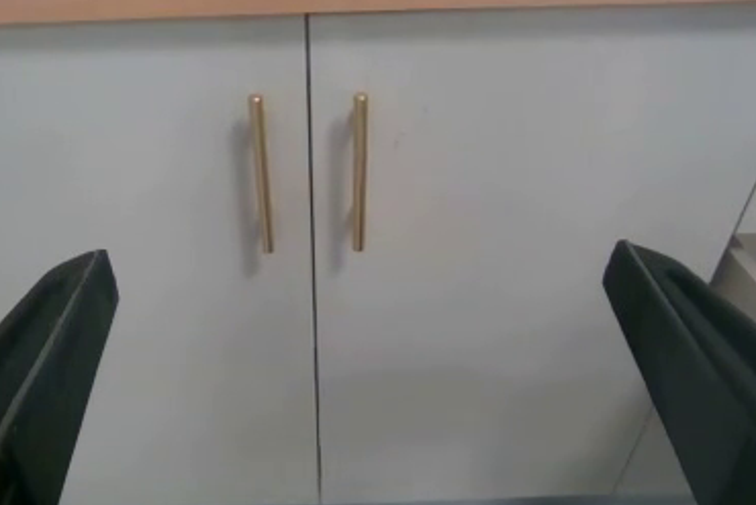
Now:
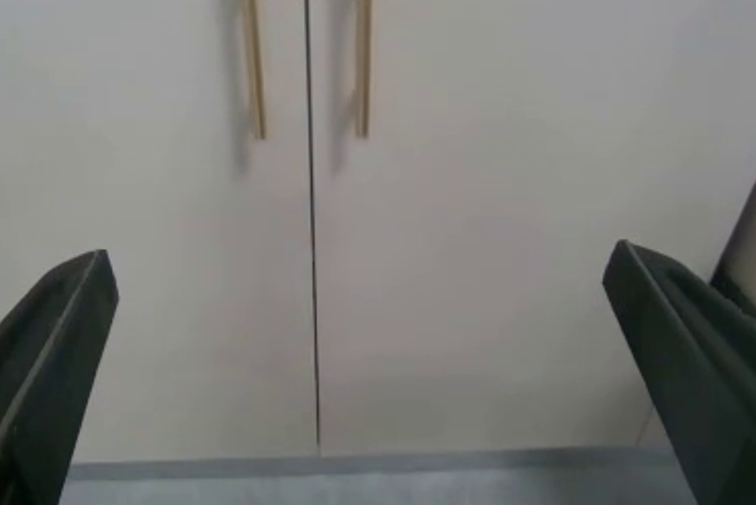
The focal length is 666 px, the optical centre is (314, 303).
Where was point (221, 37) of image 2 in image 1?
[233, 165]
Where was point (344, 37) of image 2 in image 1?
[342, 165]
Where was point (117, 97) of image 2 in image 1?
[140, 212]
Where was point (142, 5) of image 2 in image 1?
[163, 140]
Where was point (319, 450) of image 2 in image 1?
[320, 496]
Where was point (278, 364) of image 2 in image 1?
[282, 427]
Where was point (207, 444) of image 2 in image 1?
[216, 494]
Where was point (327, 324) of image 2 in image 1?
[327, 394]
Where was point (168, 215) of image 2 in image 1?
[184, 306]
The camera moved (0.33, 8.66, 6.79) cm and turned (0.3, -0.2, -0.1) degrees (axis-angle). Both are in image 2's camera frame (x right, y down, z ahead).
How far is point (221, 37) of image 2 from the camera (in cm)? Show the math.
In image 1: (233, 165)
Lens distortion: small
With the camera's turn undone = (233, 165) rotated by (-0.3, 0.2, 0.1) degrees = (236, 169)
Shift in y = 169 - 37 = 132 px
Pixels from centre = 169 - 303 = -134 px
Depth = (focal length * move down - pixels from centre * move ahead) / shift = (666 * 8.66 - (-134) * 6.79) / 132 = (5767.56 - (-909.86)) / 132 = 6677.42 / 132 = 50.6 cm
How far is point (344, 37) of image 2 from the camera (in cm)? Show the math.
In image 1: (342, 165)
Lens distortion: small
With the camera's turn undone = (342, 165) rotated by (-0.3, 0.2, 0.1) degrees = (345, 169)
Shift in y = 169 - 37 = 132 px
Pixels from centre = 169 - 303 = -134 px
Depth = (focal length * move down - pixels from centre * move ahead) / shift = (666 * 8.66 - (-134) * 6.79) / 132 = (5767.56 - (-909.86)) / 132 = 6677.42 / 132 = 50.6 cm
